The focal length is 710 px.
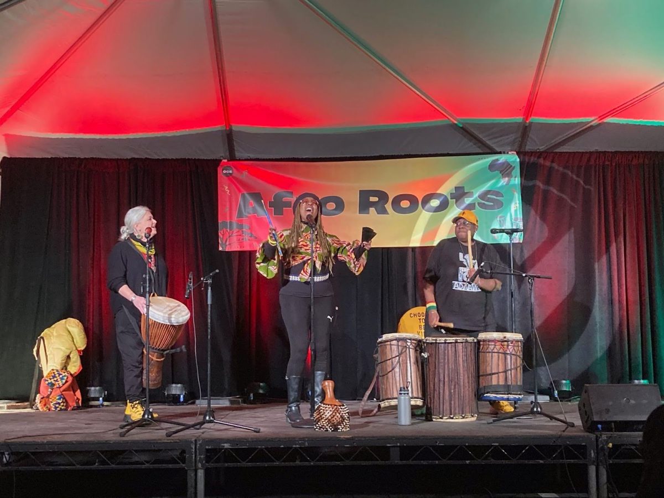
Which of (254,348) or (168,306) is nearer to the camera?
(168,306)

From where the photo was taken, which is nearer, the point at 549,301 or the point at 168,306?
the point at 168,306

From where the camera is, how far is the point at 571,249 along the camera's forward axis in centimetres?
786

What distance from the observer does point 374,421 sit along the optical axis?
557 cm

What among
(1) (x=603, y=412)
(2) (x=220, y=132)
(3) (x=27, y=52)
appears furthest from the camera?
(2) (x=220, y=132)

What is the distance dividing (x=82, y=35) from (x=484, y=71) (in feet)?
11.5

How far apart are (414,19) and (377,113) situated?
146 centimetres

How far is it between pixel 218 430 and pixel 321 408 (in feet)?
2.51

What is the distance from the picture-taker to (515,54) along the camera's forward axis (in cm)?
617

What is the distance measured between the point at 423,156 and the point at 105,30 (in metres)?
3.52

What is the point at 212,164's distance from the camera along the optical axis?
7953 millimetres

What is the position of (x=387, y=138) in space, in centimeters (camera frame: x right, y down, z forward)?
(58, -116, 746)

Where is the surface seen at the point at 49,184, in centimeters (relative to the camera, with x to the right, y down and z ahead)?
(-313, -71, 788)

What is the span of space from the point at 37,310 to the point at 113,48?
315 cm

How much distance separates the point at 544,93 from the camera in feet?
22.1

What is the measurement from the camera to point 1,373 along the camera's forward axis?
7551mm

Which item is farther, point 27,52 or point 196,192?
point 196,192

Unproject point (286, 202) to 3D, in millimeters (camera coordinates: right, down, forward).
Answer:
(-493, -504, 7660)

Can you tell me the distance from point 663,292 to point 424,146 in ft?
10.1

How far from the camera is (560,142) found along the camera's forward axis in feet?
25.2

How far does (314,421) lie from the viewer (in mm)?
5086

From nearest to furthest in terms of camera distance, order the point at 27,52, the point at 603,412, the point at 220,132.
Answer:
1. the point at 603,412
2. the point at 27,52
3. the point at 220,132

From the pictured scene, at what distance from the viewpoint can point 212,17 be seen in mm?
5723
